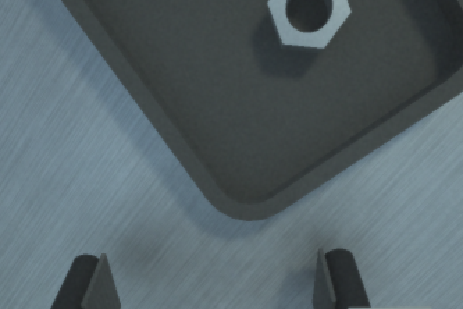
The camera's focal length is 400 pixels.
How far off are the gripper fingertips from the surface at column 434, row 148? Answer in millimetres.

80 millimetres.

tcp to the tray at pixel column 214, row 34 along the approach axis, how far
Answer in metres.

0.04 metres.

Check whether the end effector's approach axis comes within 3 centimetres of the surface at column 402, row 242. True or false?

False.

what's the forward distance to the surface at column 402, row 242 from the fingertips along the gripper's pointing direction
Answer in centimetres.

1 centimetre.

